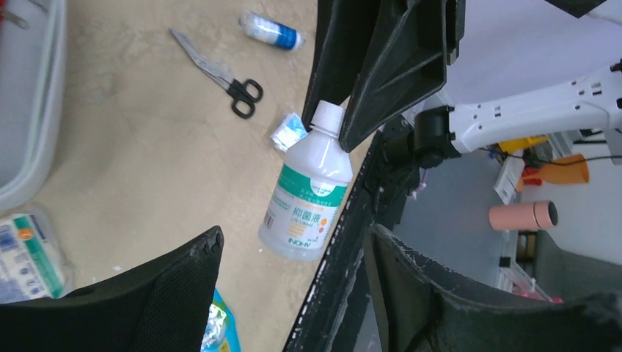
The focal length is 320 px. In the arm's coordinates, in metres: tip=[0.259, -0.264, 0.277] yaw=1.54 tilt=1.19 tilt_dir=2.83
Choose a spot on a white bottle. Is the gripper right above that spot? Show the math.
White bottle: pixel (316, 172)
Where the gripper would land: (172, 251)
Gap right in the image ~ 0.021 m
Gap up in the image ~ 0.037 m
Image right, in the arm's axes = (cos(yaw), sin(yaw)) = (cos(1.54), sin(1.54)) = (0.031, 1.000)
Image up, in the arm's axes = (-sin(yaw), cos(yaw)) = (-1.000, 0.031)
Move = gap right * image right + gap up * image up = 0.021 * (0.031, 1.000) + 0.037 * (-1.000, 0.031) = (-0.036, 0.022) m
Target = tip + move = (0.259, -0.264) + (-0.036, 0.022) = (0.223, -0.242) m
Length of the move = sqrt((-0.036)**2 + 0.022**2) = 0.042 m
Lined up (within 0.02 m)? 0.042 >= 0.02, so no
